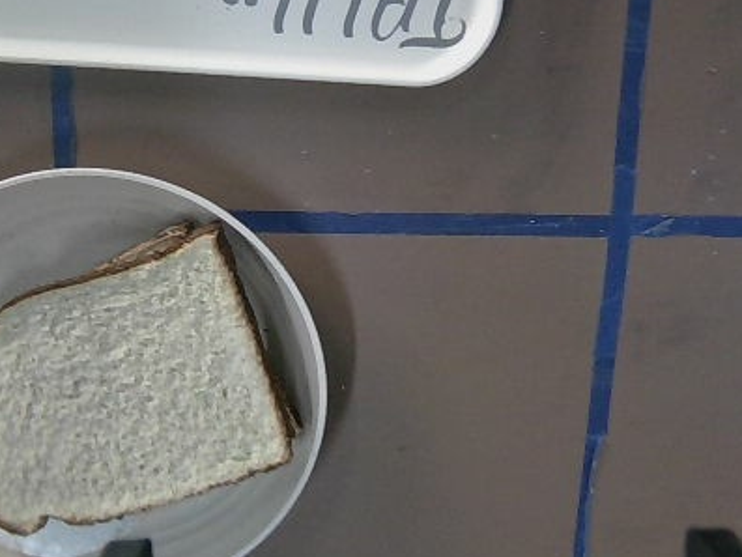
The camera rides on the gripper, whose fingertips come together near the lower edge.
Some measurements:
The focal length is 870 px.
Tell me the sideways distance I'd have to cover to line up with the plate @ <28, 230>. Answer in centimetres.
15.1 centimetres left
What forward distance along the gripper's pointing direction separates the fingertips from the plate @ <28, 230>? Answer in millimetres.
221 millimetres
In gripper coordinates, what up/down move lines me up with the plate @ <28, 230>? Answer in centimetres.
3.7 centimetres up
